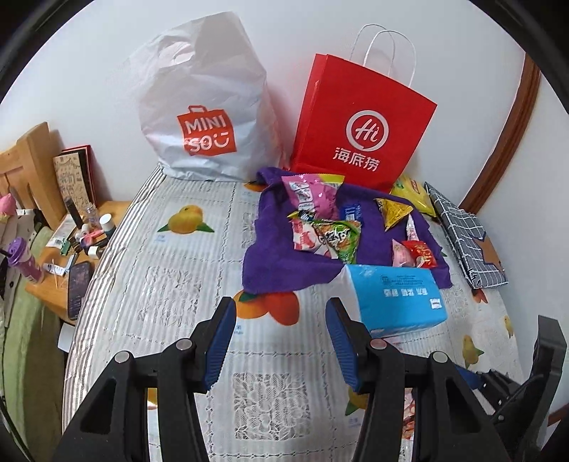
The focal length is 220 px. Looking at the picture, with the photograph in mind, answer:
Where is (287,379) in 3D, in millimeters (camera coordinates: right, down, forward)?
(8, 140, 202)

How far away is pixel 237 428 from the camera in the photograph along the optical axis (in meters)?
0.155

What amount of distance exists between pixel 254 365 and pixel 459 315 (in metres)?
0.380

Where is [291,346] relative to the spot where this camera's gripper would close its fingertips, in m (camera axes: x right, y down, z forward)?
(0.012, 0.077, 0.098)

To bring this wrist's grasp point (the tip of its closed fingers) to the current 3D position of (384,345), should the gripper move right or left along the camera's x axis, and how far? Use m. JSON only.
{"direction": "right", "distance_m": 0.041}

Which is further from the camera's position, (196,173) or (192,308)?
(196,173)

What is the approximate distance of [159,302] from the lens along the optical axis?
0.740 ft

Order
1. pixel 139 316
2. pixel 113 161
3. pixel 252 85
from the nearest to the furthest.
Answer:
pixel 139 316 → pixel 252 85 → pixel 113 161

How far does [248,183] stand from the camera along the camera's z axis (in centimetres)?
40.5

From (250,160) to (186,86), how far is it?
6.84 inches

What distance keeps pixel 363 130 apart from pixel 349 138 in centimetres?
3.2

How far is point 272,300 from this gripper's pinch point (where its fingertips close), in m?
0.135

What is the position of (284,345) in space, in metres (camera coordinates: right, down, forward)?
(0.004, 0.111, 0.227)

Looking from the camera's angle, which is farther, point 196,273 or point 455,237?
point 455,237

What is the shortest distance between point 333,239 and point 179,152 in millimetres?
297

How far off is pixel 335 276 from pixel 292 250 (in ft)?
0.218

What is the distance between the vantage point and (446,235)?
1.488 ft

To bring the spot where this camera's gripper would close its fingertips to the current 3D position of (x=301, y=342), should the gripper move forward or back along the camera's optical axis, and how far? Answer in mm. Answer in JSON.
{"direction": "forward", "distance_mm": 103}

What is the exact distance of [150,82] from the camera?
0.206 metres

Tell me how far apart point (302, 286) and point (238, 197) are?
0.636 ft

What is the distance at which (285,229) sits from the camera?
30.6cm

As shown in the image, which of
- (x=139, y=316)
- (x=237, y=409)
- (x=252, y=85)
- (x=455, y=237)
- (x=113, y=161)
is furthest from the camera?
(x=113, y=161)

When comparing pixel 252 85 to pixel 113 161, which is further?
pixel 113 161

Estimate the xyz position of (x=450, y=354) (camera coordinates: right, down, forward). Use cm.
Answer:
(27.7, 17.6, 24.3)

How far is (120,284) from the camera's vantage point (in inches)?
8.83

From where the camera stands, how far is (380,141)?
351 mm

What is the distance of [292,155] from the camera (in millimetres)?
460
